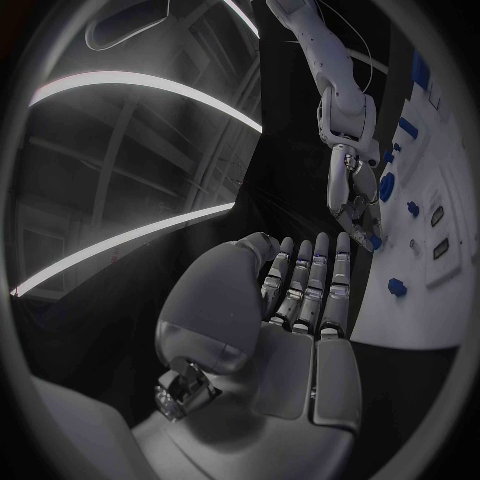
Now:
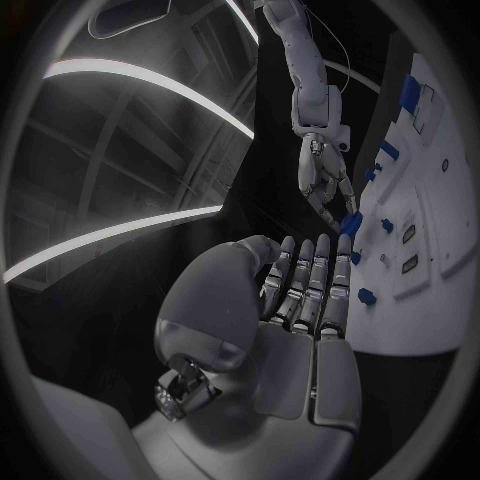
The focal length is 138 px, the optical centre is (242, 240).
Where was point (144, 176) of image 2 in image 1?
[155, 180]
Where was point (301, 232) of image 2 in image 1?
[319, 225]
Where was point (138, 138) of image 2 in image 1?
[146, 144]
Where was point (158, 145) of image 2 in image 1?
[167, 149]
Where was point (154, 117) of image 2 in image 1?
[161, 122]
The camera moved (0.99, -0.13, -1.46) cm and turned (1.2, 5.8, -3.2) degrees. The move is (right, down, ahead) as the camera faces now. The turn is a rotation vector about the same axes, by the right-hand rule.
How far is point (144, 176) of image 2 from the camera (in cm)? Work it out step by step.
In image 1: (155, 180)
Lens distortion: too large to triangulate
Depth ≈ 173.0 cm
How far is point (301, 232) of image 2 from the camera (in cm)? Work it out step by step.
In image 1: (319, 225)
Lens distortion: too large to triangulate
Depth ≈ 110.9 cm
